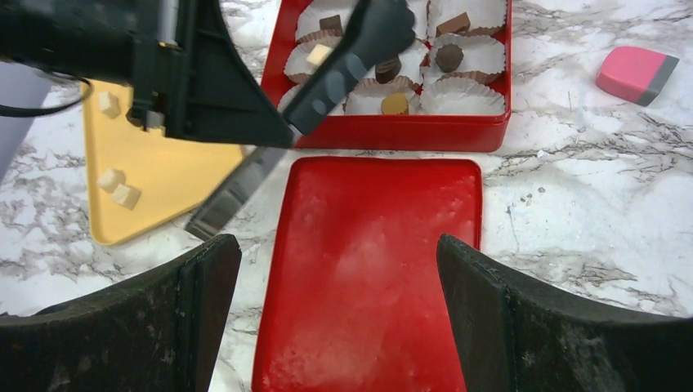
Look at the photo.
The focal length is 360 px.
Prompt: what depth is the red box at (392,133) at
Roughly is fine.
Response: Approximately 14 inches

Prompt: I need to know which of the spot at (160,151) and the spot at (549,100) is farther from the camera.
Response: The spot at (160,151)

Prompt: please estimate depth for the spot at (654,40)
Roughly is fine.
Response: Approximately 14 inches

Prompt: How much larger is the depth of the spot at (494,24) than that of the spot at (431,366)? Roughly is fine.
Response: Approximately 3 inches

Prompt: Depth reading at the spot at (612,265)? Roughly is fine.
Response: Approximately 12 inches

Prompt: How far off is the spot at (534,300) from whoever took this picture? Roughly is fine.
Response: Approximately 3 inches

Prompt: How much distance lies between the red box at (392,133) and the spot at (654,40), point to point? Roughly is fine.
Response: Approximately 11 inches

